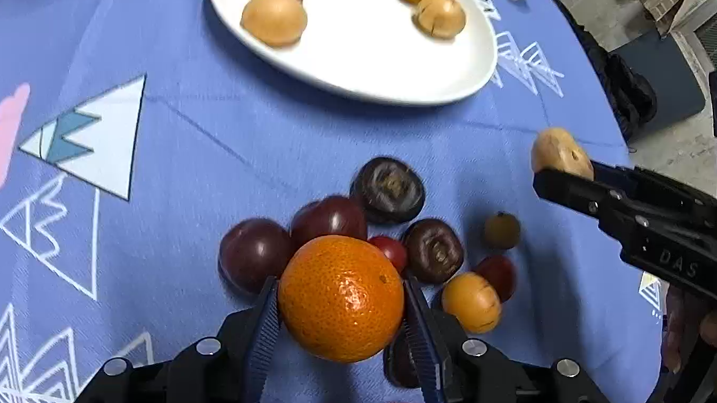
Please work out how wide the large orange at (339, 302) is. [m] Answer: ~0.042m
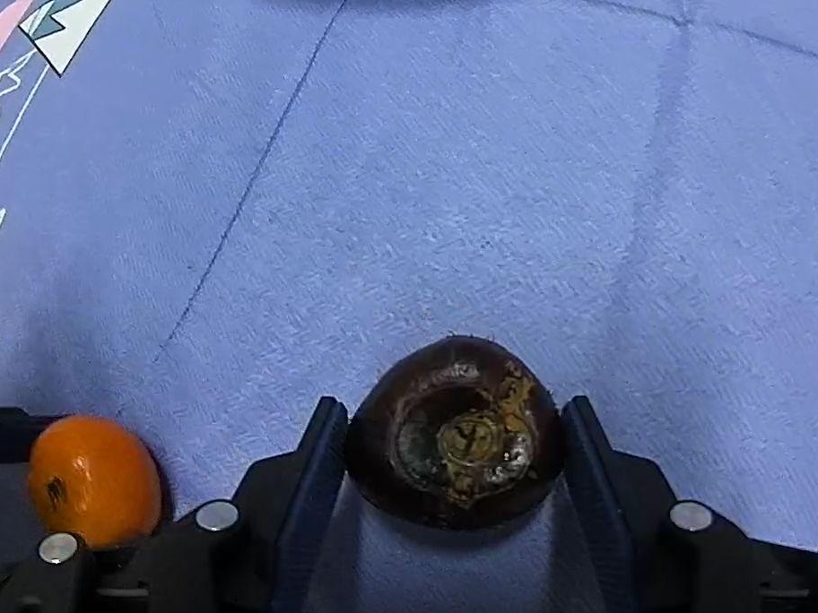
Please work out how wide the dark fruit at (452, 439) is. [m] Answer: ~0.044m
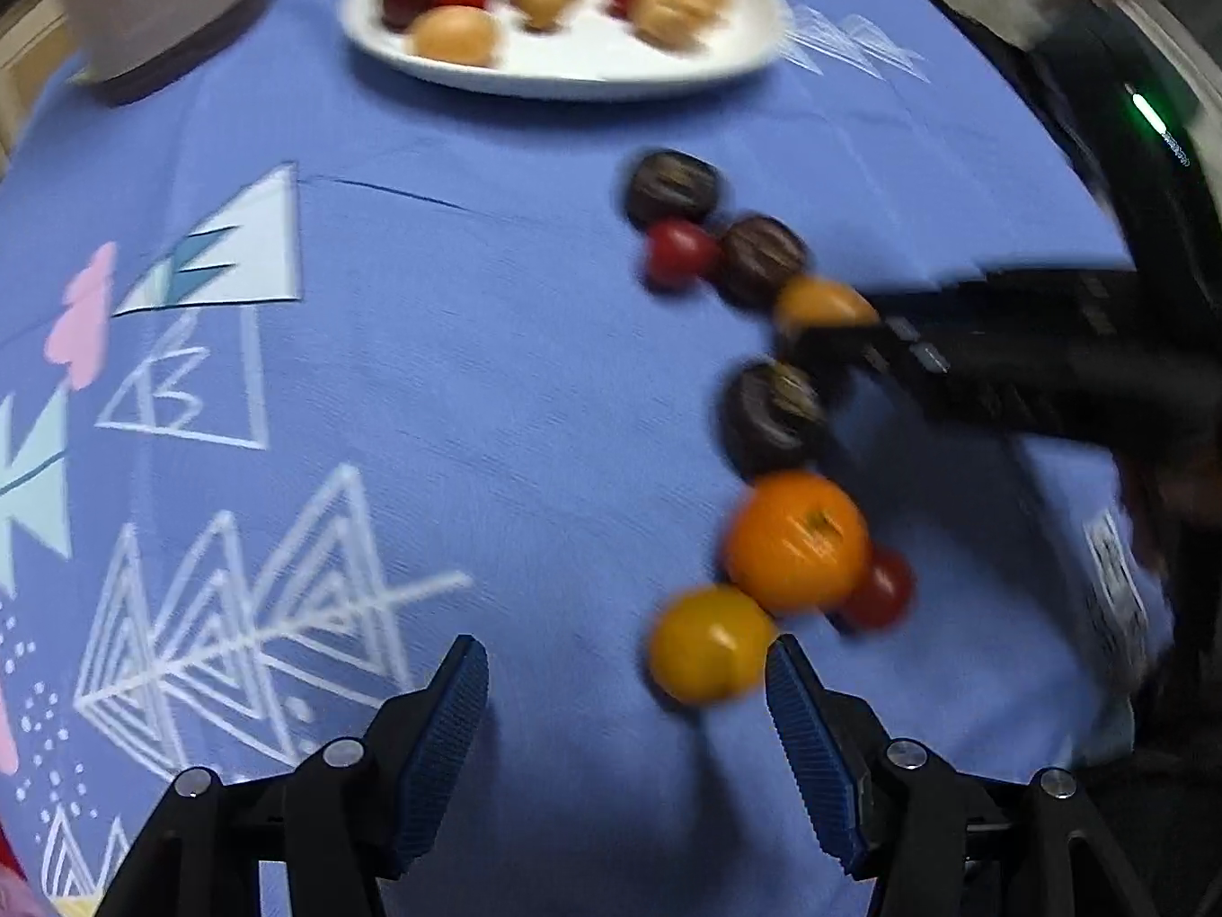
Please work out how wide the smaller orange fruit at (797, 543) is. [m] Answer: ~0.044m
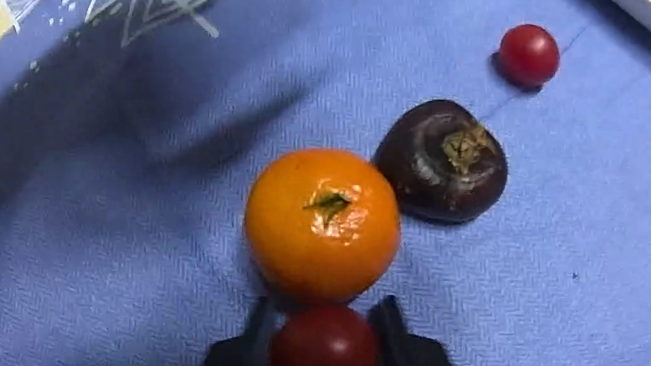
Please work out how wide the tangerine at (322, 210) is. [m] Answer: ~0.045m
